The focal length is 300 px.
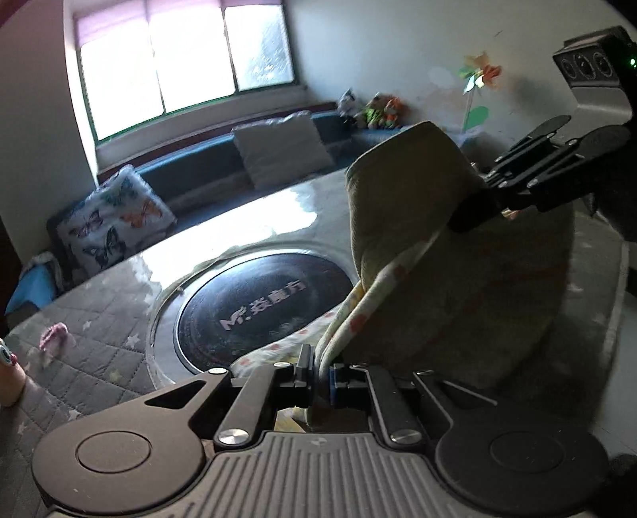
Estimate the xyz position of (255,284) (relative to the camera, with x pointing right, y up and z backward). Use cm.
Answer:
(-8.8, -0.6, -39.4)

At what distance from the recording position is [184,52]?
6.112 feet

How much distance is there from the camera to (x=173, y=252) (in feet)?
1.697

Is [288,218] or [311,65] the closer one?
[288,218]

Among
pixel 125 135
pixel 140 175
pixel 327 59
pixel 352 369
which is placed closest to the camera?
pixel 352 369

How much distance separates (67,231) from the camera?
1180 mm

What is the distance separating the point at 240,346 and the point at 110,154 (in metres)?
2.486

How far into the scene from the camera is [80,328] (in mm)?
363

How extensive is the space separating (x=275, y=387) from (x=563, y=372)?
27.5 cm

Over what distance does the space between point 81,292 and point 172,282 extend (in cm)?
25.6

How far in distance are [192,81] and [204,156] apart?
1.143 meters

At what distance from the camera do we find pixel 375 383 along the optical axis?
0.094 metres

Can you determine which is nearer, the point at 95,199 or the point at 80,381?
the point at 80,381

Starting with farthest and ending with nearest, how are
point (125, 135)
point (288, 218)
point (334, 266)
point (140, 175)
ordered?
point (125, 135) → point (140, 175) → point (288, 218) → point (334, 266)

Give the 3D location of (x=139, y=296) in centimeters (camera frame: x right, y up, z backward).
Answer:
(-29.3, -2.5, -41.4)

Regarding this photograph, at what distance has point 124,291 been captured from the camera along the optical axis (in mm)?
434

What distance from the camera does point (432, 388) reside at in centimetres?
8.4

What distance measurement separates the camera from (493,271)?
20.8 cm

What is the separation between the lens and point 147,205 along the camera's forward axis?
1.413 m

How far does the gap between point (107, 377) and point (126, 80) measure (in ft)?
8.919

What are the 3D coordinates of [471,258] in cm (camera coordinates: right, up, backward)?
(11.3, 1.7, -20.2)

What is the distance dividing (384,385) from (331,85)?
283.6 centimetres

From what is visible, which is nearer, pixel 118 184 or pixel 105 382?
pixel 105 382
